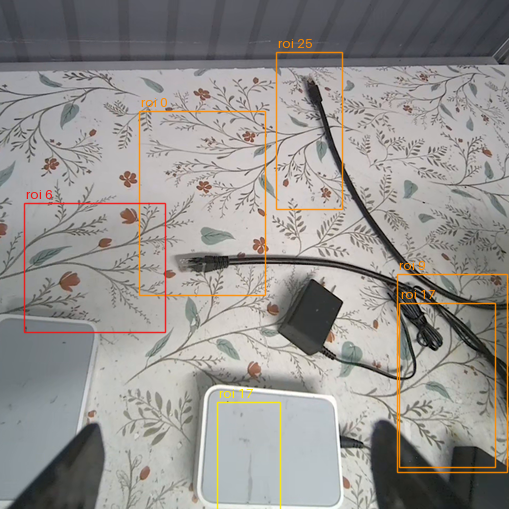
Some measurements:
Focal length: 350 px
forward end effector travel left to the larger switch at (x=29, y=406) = 9.8cm
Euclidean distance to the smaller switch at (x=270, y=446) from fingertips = 17.9cm
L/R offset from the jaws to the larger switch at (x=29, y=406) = Left 13.1cm
